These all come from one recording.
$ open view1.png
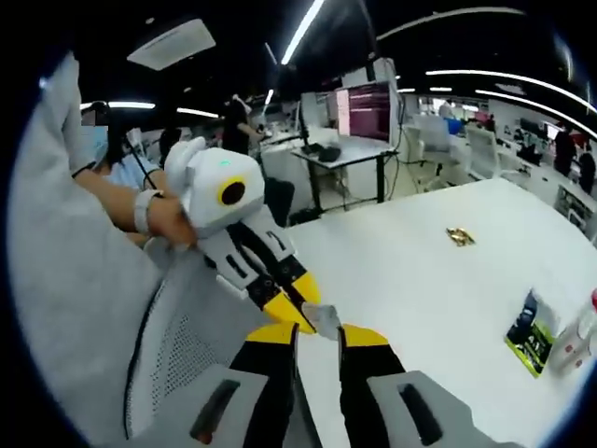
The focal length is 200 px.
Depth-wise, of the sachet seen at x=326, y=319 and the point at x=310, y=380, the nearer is the sachet seen at x=326, y=319.
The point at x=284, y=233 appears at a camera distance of 194 mm.
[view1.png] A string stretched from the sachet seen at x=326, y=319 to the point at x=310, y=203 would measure 1793 mm.
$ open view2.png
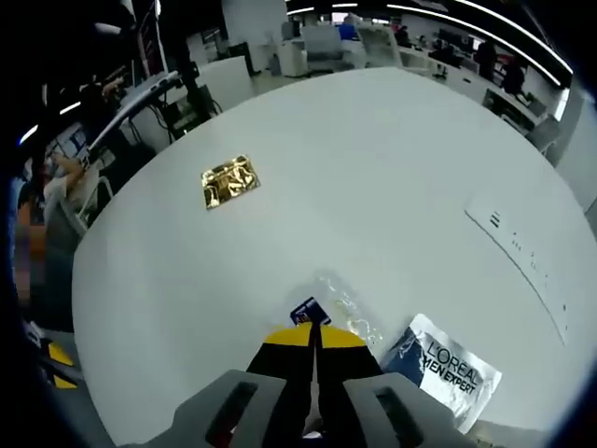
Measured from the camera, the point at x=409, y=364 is 100 mm away.
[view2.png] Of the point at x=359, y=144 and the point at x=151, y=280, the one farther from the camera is the point at x=359, y=144.
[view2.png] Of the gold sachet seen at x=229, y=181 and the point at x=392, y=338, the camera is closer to the point at x=392, y=338.
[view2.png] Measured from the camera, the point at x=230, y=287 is 144 mm away.
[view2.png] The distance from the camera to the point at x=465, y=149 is 217 mm.
